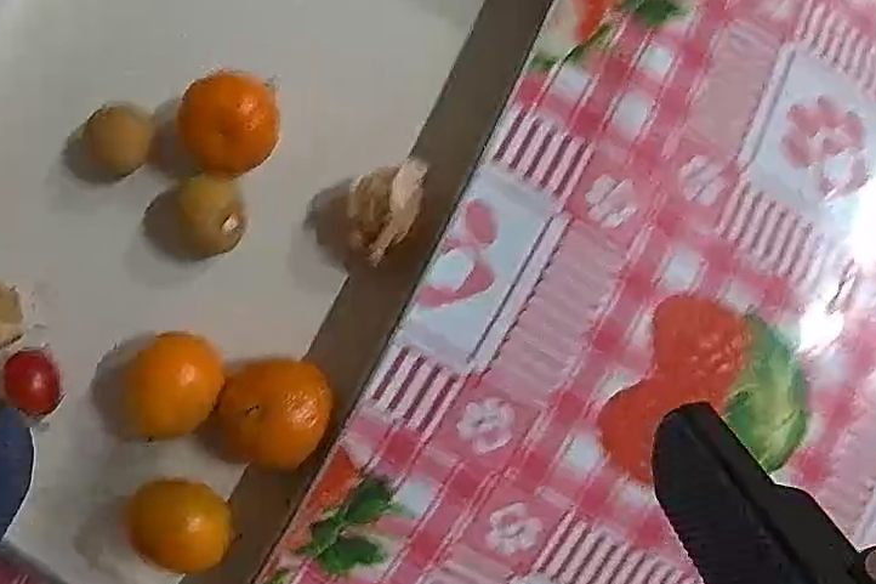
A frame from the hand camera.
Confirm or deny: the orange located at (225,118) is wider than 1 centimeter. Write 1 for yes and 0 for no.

1

